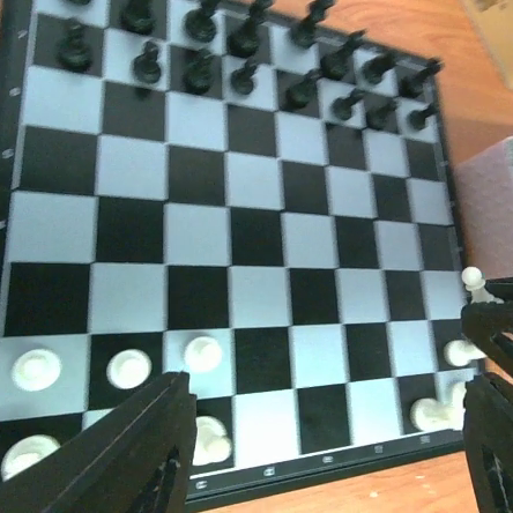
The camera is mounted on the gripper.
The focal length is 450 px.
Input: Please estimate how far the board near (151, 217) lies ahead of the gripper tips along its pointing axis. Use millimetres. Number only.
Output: 131
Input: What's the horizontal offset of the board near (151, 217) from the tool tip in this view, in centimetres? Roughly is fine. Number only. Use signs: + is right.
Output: -9
